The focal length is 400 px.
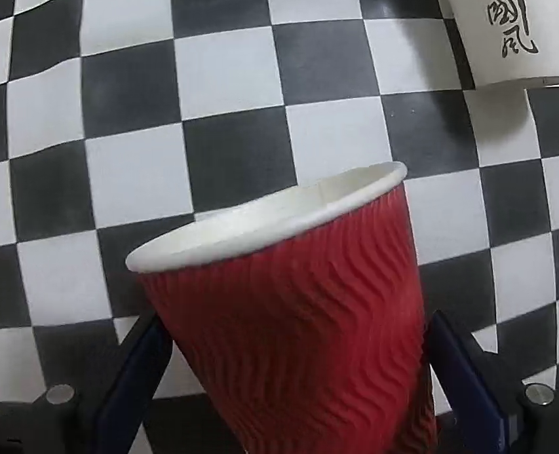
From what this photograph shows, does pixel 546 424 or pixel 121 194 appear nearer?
pixel 546 424

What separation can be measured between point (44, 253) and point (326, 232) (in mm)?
133

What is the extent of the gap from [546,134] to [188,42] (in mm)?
181

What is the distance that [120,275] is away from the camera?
0.510 ft

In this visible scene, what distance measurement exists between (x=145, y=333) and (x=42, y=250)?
0.266 feet

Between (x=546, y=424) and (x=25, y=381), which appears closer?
(x=546, y=424)

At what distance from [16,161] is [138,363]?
0.381 feet

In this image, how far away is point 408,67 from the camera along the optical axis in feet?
0.537

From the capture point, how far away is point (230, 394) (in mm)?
94

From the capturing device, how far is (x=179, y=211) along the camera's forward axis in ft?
0.515

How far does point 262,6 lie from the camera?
0.519ft

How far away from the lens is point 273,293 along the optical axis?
77mm

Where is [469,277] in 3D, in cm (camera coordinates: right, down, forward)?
(8.6, 2.4, 16.8)

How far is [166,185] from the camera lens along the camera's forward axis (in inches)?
6.16

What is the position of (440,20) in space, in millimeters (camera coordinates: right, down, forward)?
(77, -99, 165)

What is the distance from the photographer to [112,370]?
86mm

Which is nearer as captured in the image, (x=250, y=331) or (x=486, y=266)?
(x=250, y=331)

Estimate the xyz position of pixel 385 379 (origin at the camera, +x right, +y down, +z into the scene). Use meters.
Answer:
(0.026, 0.038, 0.092)

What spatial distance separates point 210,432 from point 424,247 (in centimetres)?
12.3

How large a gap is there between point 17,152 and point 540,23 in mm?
225

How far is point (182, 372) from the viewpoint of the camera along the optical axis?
0.157 meters
